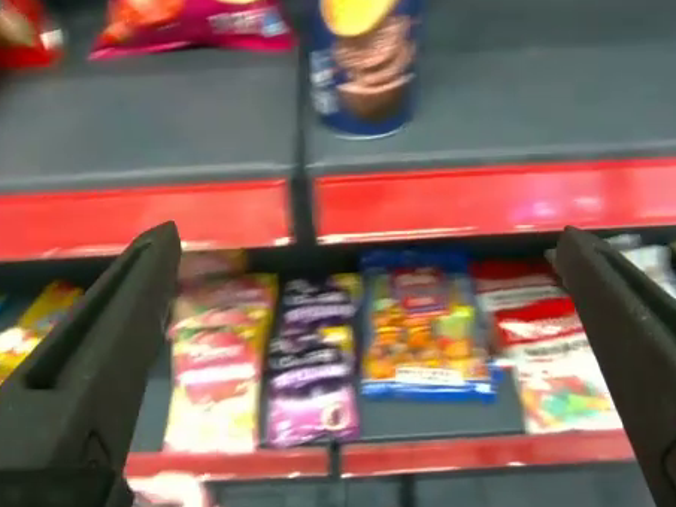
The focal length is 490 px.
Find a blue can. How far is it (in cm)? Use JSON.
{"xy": [363, 43], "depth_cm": 26.1}
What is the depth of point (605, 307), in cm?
10.7
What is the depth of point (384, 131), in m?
0.300
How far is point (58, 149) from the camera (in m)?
0.318
